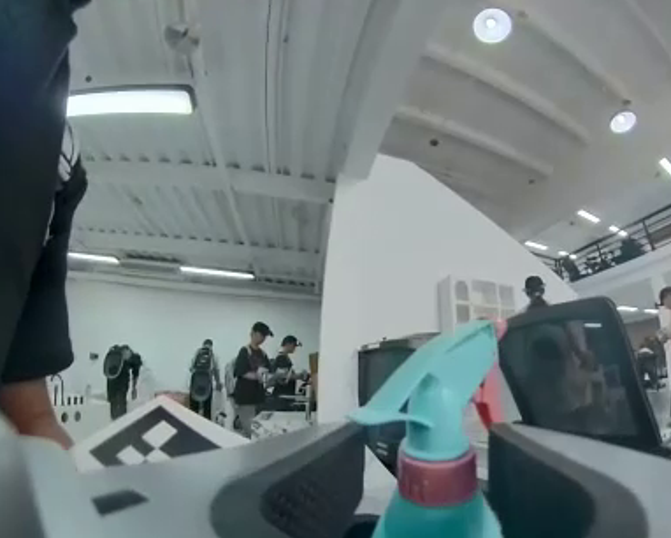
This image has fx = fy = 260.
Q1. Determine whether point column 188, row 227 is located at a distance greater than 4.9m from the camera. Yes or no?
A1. no

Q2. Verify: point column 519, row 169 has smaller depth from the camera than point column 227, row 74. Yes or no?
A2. no

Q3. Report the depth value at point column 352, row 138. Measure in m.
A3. 1.80m

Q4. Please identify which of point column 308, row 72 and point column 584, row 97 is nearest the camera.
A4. point column 308, row 72

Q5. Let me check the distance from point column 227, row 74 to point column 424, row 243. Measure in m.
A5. 2.47m

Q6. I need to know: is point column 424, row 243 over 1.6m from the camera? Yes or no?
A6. yes

